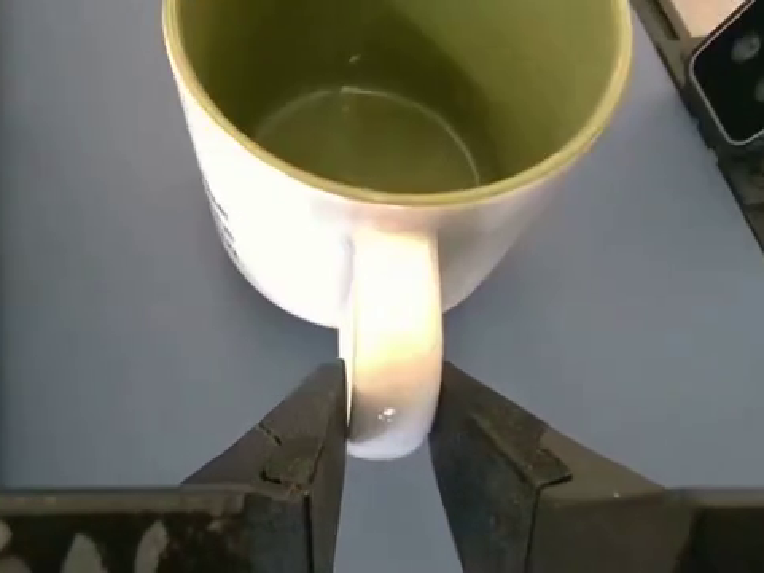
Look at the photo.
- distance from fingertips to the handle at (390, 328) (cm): 3
